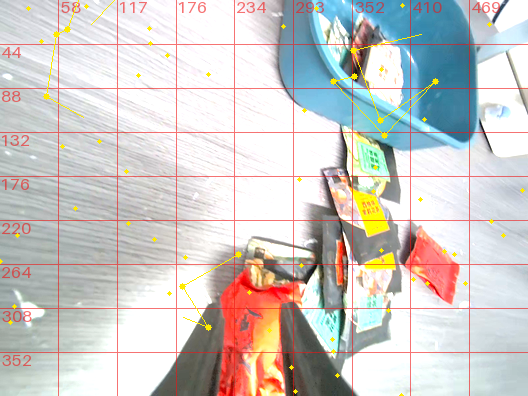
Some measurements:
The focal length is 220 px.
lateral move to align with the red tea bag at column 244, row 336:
Left: 0.001 m.
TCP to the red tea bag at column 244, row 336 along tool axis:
0.021 m.
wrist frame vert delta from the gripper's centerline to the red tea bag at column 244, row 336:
Down: 0.047 m.
